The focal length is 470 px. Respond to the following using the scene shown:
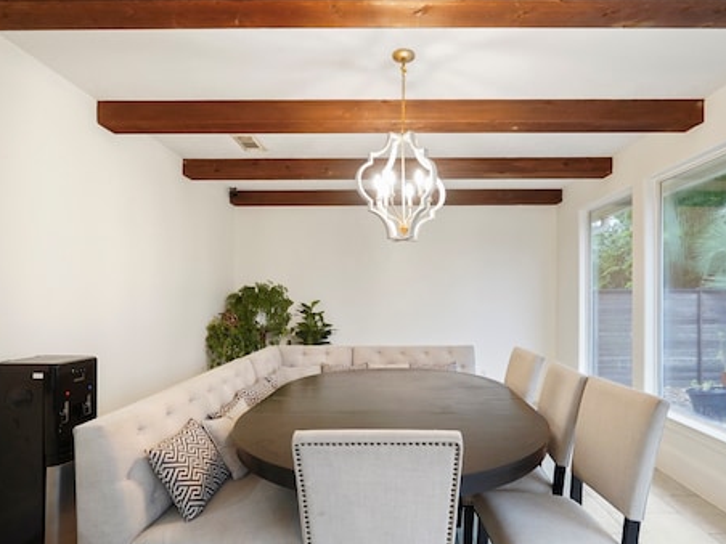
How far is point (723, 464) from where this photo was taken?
2.82 m

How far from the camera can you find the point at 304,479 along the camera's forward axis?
1272 millimetres

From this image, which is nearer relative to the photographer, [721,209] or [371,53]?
[371,53]

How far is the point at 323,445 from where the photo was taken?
124 centimetres

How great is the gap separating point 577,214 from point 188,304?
4.19m

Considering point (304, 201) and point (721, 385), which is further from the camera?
point (304, 201)

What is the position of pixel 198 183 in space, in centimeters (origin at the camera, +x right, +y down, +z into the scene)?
(-167, -88, 479)

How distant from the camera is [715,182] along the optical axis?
3283mm

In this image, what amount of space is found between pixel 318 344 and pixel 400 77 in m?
3.51

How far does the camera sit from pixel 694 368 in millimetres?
3458

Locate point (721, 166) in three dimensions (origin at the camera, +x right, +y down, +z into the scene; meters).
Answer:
(2.38, -0.70, 3.21)

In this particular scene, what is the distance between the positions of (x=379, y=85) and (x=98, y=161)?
190cm

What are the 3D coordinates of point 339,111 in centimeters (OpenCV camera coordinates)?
(-16, -105, 316)

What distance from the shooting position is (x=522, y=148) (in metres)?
4.13

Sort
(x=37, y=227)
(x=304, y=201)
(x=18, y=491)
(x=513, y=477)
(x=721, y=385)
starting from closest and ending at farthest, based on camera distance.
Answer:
(x=513, y=477), (x=18, y=491), (x=37, y=227), (x=721, y=385), (x=304, y=201)

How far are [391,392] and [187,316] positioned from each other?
8.62 feet

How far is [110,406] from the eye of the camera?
3.11m

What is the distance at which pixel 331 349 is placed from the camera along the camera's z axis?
4036 mm

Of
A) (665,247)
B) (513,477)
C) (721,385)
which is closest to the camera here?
(513,477)

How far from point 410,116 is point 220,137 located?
1624mm

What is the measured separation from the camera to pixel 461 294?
5.78 m

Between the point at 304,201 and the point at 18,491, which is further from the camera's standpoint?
the point at 304,201

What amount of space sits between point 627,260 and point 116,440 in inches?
171
